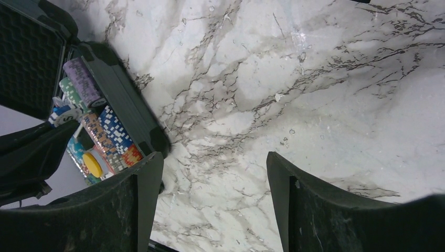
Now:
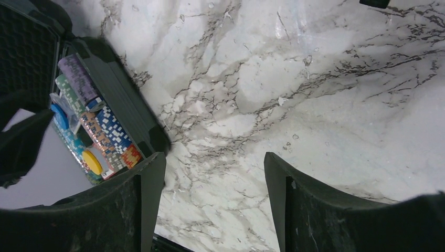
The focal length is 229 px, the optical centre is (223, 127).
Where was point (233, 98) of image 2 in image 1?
[232, 97]
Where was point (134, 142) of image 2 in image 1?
[135, 142]
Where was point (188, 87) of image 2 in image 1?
[188, 87]
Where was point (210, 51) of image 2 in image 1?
[210, 52]
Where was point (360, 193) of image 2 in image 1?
[354, 185]
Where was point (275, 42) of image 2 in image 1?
[272, 41]
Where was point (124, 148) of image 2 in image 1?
[125, 148]
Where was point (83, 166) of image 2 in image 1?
[82, 170]
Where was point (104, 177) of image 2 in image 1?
[103, 179]
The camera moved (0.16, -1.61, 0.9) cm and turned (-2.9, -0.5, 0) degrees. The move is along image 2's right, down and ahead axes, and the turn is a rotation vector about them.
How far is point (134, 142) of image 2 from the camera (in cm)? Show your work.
Match in image 1: (135, 142)
Lens distortion: small
With the camera's turn undone = (135, 142) rotated by (2.9, 0.5, 0) degrees = (137, 130)
Parallax in y = 130 - 142 = -12 px
Pixels from centre = 130 - 127 = 3 px
Depth = (focal length * move down - pixels from centre * move ahead) / parallax = (229 * (-1.61) - 3 * 0.9) / (-12) = (-368.69 - 2.7) / (-12) = -371.39 / (-12) = 30.9 cm
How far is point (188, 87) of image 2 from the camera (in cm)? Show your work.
Match in image 1: (188, 87)
Lens distortion: small
With the camera's turn undone = (188, 87) rotated by (2.9, 0.5, 0) degrees = (190, 75)
Parallax in y = 75 - 87 = -12 px
Pixels from centre = 75 - 127 = -52 px
Depth = (focal length * move down - pixels from centre * move ahead) / parallax = (229 * (-1.61) - (-52) * 0.9) / (-12) = (-368.69 - (-46.8)) / (-12) = -321.89 / (-12) = 26.8 cm
